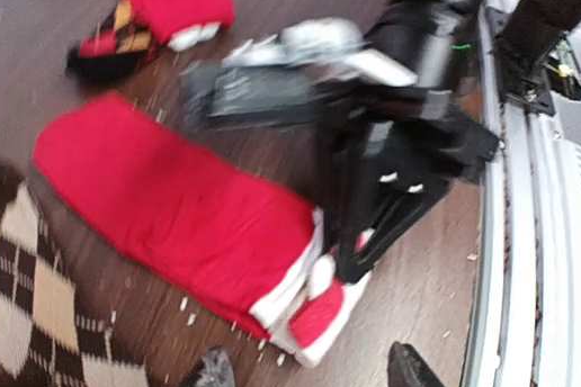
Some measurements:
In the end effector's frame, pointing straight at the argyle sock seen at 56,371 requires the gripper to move down.
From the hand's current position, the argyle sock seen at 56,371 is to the left.
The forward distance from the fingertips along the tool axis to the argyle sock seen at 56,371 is 2.5 cm.
